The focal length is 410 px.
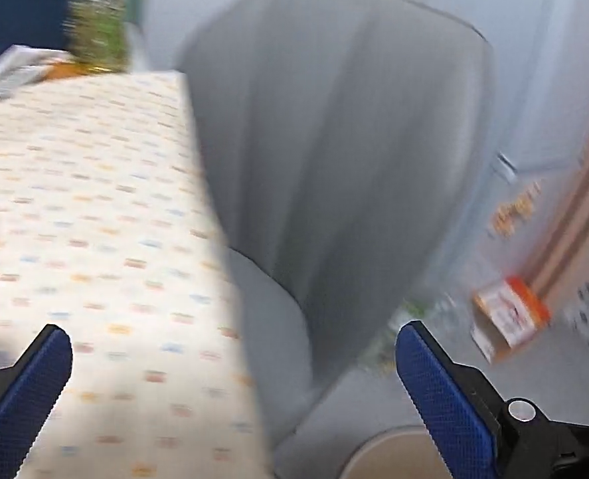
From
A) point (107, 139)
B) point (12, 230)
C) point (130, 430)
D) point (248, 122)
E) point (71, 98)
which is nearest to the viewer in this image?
point (130, 430)

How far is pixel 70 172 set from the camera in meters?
0.32

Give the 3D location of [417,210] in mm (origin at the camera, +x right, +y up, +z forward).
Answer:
(128, 29, 411)

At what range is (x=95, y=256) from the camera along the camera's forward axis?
0.26m

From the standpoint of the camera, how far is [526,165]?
33.62 inches

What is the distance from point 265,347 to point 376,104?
36.2 centimetres

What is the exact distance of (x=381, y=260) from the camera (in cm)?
45.7

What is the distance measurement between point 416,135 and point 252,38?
299 millimetres

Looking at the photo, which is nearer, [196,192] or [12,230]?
[12,230]

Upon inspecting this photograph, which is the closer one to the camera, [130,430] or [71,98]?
[130,430]

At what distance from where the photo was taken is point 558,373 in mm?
1135

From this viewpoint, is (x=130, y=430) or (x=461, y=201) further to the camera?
(x=461, y=201)

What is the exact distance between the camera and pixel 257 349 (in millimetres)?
568

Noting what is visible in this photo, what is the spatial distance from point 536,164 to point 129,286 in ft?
3.19

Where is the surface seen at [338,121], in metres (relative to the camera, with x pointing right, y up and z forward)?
(0.061, 0.157, 0.531)

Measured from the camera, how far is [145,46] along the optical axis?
34.27 inches

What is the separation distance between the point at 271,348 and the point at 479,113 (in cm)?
40.9

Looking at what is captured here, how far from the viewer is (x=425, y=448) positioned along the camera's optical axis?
1.777 ft

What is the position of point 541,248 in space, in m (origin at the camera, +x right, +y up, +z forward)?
(0.857, -0.043, 1.224)

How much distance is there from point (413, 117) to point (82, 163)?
354 millimetres

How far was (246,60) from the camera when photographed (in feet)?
1.86

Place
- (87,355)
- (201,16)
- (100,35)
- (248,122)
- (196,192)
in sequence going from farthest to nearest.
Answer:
(201,16)
(248,122)
(100,35)
(196,192)
(87,355)

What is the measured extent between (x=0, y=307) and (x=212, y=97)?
0.47 metres
